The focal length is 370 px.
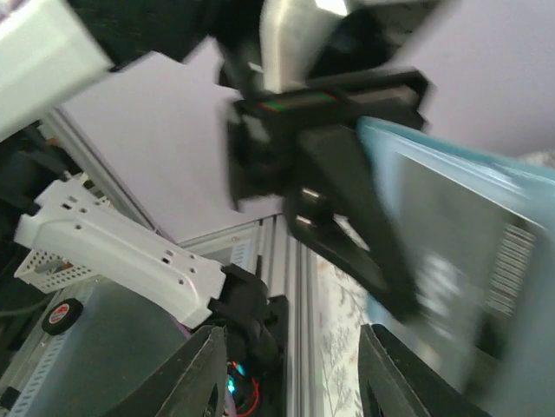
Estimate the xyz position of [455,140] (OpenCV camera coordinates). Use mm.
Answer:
(301, -115, 616)

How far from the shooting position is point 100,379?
0.60 meters

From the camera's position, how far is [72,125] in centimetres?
64.1

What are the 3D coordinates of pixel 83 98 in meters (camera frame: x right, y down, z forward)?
(-0.313, -0.178, 0.611)

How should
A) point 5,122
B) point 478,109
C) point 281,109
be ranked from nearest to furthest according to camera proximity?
point 281,109 → point 5,122 → point 478,109

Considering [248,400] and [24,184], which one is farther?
[248,400]

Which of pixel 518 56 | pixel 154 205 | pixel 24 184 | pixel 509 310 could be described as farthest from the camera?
pixel 154 205

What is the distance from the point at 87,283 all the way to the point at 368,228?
0.84 metres

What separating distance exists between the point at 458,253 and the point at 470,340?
1.12 inches

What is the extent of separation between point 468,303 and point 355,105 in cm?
8.8

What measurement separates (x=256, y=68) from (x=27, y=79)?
0.16m

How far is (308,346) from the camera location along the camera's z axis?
0.49 meters

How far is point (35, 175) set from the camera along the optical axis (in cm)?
34.1

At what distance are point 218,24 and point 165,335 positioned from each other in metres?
0.53

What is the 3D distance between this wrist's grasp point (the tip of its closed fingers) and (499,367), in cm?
6.2

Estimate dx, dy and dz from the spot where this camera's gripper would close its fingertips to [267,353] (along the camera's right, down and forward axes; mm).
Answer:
(-17, 143, 361)

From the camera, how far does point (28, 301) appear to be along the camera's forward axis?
161.4 centimetres

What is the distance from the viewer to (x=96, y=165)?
2.204 ft

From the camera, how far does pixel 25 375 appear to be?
2.233 ft

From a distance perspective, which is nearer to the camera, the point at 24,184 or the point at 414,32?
the point at 414,32

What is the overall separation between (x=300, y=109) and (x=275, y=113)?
0.01 m

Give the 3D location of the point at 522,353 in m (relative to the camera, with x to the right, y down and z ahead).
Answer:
(0.066, 0.039, 0.097)

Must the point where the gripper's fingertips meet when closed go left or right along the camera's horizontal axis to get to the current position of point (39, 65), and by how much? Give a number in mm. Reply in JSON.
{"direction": "left", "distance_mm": 153}

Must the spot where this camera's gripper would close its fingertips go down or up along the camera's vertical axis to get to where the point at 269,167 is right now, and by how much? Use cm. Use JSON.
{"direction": "up", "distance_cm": 5.2}

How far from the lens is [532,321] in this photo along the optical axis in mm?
91

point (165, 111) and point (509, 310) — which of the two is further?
point (165, 111)

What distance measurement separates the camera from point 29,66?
9.29 inches
